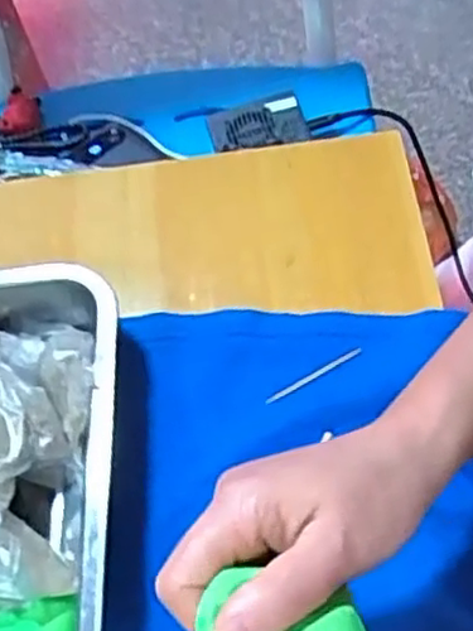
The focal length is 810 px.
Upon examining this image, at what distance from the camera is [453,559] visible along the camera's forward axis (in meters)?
0.383

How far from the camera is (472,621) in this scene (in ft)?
1.219

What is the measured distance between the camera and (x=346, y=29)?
169.4cm

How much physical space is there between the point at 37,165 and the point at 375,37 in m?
1.149

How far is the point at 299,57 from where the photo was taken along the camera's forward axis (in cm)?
178.5

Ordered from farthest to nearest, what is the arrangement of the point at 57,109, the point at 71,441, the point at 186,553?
the point at 57,109 → the point at 71,441 → the point at 186,553

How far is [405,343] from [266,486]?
20.6 cm

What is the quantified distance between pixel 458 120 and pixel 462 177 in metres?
0.209

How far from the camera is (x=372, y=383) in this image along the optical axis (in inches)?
18.10

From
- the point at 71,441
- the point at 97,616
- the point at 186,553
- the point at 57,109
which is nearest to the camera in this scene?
the point at 186,553

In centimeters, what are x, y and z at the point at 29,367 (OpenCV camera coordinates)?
(-11.4, 3.0, 46.3)

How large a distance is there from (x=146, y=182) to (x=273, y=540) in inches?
13.97

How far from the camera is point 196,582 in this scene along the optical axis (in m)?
0.274

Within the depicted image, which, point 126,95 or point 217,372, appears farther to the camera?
point 126,95

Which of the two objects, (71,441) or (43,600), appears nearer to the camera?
(43,600)

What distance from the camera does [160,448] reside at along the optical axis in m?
0.444

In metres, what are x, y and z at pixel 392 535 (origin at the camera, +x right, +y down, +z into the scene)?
(0.057, 0.080, 0.284)

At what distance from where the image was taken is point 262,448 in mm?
447

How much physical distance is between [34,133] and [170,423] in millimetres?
389

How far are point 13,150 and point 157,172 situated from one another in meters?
0.205

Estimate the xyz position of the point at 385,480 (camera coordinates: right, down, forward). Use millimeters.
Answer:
(55, 60, 290)

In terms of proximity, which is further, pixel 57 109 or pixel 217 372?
pixel 57 109

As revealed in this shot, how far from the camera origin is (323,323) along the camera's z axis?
480 mm
